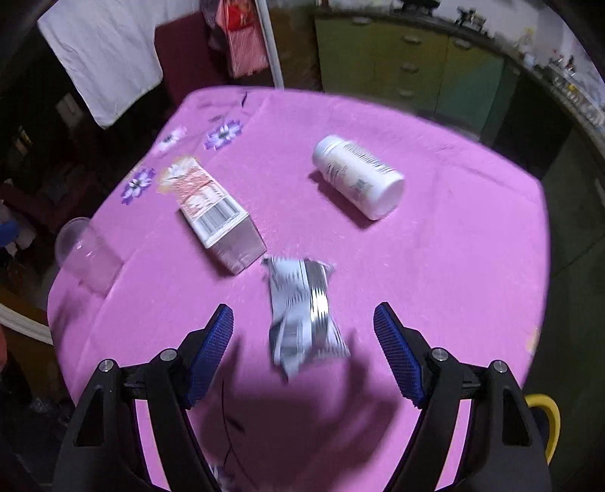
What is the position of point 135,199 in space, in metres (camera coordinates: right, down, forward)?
(-0.240, -0.074, 0.273)

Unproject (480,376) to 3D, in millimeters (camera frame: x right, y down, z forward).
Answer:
(68, 48, 59)

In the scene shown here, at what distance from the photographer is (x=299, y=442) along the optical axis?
12.6cm

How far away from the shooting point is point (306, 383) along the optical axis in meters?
0.148

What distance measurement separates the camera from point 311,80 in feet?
4.505

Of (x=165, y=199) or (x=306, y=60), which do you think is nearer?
(x=165, y=199)

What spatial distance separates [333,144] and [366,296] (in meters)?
0.132

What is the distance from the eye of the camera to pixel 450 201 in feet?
0.623

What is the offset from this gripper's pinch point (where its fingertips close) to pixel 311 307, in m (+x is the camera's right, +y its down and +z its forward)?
(0.006, -0.002, 0.012)

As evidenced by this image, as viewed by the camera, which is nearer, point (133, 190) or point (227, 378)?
point (227, 378)

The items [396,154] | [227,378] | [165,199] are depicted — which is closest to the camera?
[227,378]

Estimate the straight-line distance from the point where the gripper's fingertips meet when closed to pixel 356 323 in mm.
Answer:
54

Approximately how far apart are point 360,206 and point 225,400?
190mm

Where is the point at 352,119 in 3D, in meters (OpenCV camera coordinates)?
(0.064, -0.162, 0.253)

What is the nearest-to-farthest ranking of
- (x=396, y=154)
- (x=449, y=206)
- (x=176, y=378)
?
(x=176, y=378) < (x=449, y=206) < (x=396, y=154)

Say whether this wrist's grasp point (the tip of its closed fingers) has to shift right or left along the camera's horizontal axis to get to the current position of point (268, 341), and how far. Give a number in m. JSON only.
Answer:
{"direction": "left", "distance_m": 0.025}

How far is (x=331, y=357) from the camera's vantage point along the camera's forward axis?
0.504 feet

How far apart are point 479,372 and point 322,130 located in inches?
11.06

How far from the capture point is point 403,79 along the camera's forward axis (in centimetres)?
115.1

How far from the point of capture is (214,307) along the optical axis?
0.602 feet

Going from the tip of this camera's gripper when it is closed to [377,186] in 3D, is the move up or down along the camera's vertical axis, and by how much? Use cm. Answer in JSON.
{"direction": "up", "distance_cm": 8.4}

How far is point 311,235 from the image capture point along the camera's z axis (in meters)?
0.201

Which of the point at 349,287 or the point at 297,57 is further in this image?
the point at 297,57

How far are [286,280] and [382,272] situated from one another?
78 millimetres

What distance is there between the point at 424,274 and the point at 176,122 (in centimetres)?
46.6

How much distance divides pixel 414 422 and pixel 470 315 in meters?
0.094

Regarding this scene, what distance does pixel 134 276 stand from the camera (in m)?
0.211
